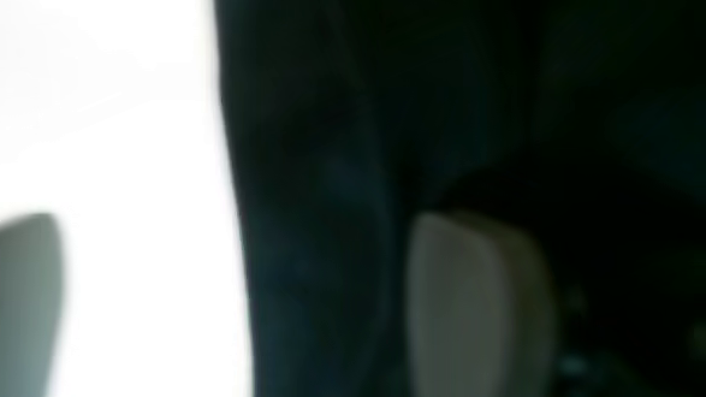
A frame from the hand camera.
What's the depth to the spot at column 93, row 282? Roughly is fine. Tell me briefly.
18 centimetres from the camera.
How far does the spot at column 118, row 380 lie from the point of view of this shot? Roughly is fine. Tell me briefly.
18 centimetres, roughly.
distance from camera to the spot at column 117, row 143? Roughly is fine. Tell me briefly.
Close to 17 centimetres.
Find the depth of the spot at column 43, row 42. Roughly is fine. Tell me briefly.
Close to 18 centimetres.
If you stretched a string from the spot at column 93, row 282 straight to the spot at column 67, row 10, how long would it be? Roughly is fine. Tell me briefly.
It comes to 7 centimetres.
How much distance lies between the spot at column 43, row 42 and the spot at column 117, row 143, point to point? Roughly is fine. Tell me briefly.
My estimate is 4 centimetres.
